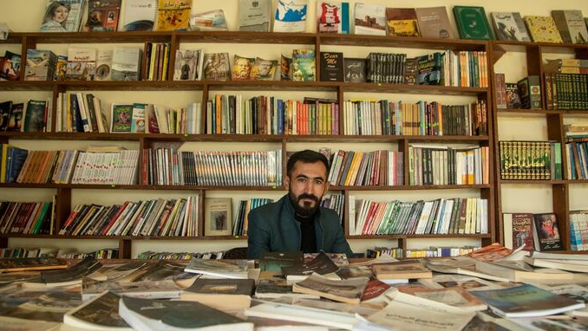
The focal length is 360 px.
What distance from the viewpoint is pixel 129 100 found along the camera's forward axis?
293 centimetres

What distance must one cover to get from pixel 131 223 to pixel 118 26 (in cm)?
160

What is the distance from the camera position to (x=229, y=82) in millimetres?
2724

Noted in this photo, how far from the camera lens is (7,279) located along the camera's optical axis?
1.17 meters

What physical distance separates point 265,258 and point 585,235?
9.26ft

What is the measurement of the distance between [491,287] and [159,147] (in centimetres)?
248

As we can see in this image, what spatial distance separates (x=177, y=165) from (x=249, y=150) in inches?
22.4

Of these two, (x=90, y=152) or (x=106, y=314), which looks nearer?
(x=106, y=314)

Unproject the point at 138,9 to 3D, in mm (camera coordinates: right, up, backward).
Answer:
(-1275, 1275, -2965)

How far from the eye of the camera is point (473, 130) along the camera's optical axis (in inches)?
113

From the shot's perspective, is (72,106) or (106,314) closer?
(106,314)

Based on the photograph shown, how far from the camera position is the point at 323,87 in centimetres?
287

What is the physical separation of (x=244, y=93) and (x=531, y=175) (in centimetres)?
235

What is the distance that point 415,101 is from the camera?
3030mm

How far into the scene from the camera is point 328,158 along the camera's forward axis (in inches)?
109

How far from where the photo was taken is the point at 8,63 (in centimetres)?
283

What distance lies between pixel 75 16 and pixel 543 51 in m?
3.90

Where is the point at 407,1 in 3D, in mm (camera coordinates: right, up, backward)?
(971, 1411, -3098)

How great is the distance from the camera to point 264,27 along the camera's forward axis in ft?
9.48

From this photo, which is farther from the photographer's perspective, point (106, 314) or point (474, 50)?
point (474, 50)

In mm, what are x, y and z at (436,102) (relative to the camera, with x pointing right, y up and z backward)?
(1122, 495, -2842)
